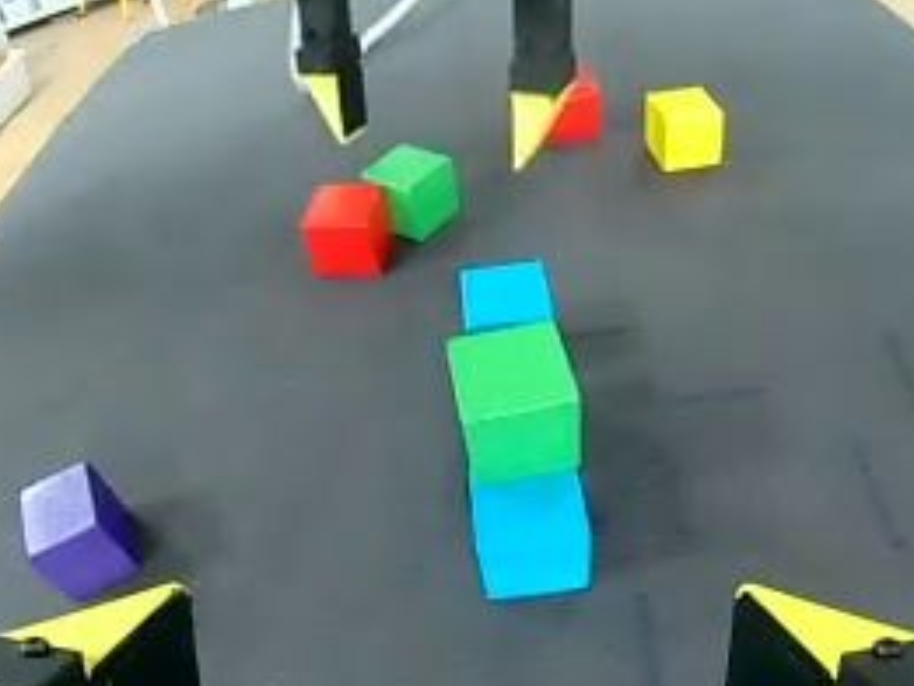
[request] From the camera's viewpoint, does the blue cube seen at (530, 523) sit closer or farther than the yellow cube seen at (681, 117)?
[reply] closer
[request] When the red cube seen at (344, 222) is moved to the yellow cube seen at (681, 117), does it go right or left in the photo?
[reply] right
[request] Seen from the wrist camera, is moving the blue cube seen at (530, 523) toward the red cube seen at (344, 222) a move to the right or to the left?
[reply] left
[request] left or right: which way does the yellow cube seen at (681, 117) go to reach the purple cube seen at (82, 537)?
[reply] left
